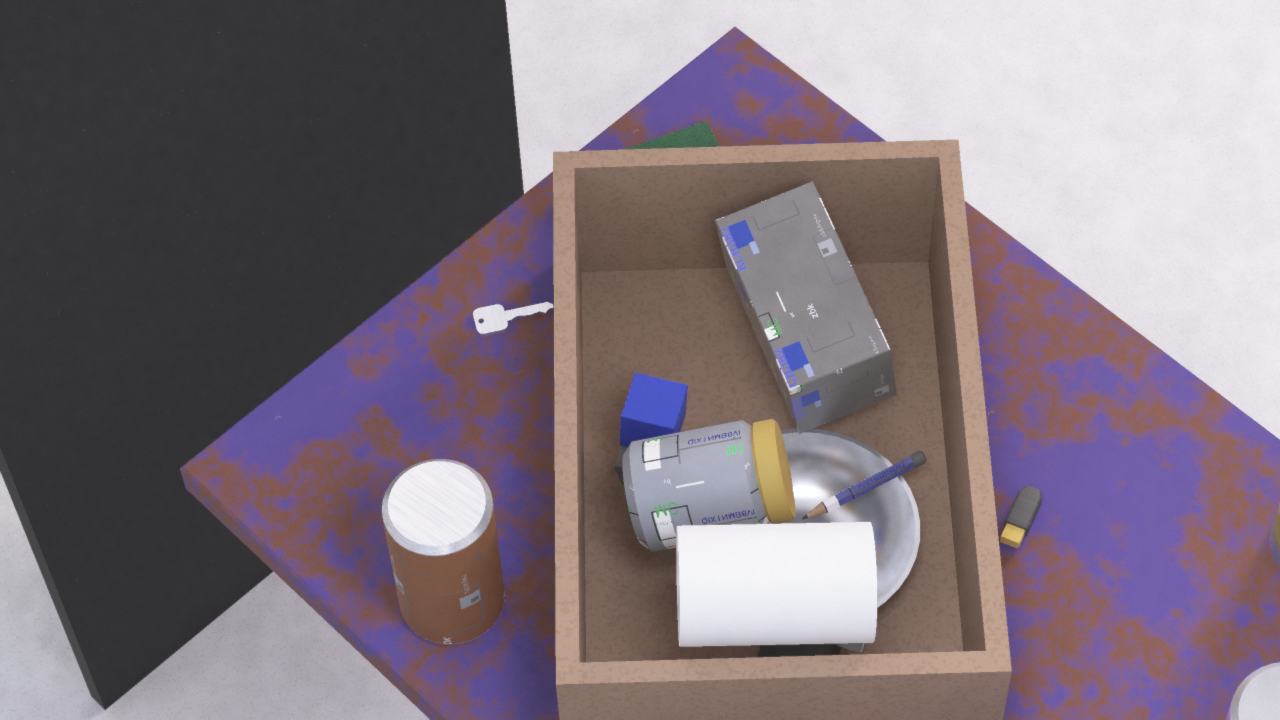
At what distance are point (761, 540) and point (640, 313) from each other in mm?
325

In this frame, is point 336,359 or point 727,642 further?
point 336,359

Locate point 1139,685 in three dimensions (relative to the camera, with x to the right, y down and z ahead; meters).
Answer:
(0.306, 0.200, 1.793)

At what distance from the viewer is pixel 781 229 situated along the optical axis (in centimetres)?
182.8

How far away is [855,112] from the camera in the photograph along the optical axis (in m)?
2.953

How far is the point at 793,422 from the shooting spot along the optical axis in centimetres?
189.8

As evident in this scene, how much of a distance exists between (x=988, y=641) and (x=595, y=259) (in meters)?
0.426

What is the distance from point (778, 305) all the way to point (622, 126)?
28.1 centimetres

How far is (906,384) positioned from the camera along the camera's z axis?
6.274 feet

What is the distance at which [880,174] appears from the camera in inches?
74.06

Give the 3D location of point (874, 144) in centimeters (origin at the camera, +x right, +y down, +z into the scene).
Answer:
(15.0, -13.8, 187.3)

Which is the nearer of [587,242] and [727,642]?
[727,642]

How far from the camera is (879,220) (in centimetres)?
192.4

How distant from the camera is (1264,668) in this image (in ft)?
5.503

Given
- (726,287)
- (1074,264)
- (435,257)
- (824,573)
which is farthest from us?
(1074,264)

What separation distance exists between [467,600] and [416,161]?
2.368ft

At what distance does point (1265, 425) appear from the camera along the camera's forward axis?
274.1 cm
